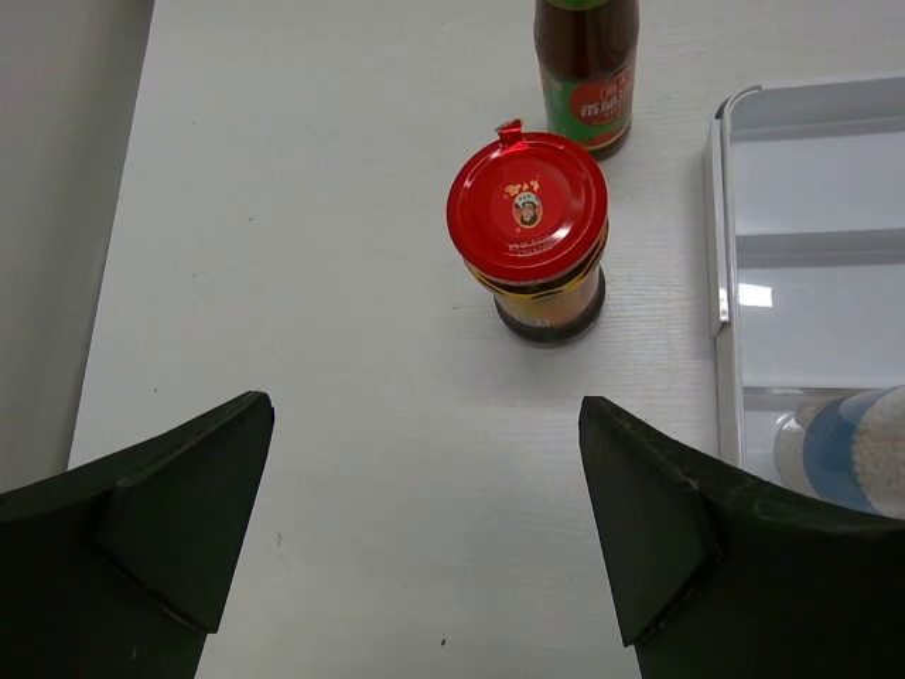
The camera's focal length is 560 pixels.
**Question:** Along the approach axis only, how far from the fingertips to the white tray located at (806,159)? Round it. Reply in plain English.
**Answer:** For the fingertips to be even with the white tray located at (806,159), the arm must advance 8 in.

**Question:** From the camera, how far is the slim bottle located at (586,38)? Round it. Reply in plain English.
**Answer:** Measured from the camera, the slim bottle located at (586,38) is 10 in away.

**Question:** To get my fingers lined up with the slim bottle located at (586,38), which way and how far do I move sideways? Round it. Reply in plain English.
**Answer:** To be in line with the slim bottle located at (586,38), the fingertips should slide 3 in to the right.

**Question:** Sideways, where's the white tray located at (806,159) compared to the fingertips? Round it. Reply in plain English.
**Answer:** The TCP must translate sideways to align with the white tray located at (806,159), by 9 in to the right.

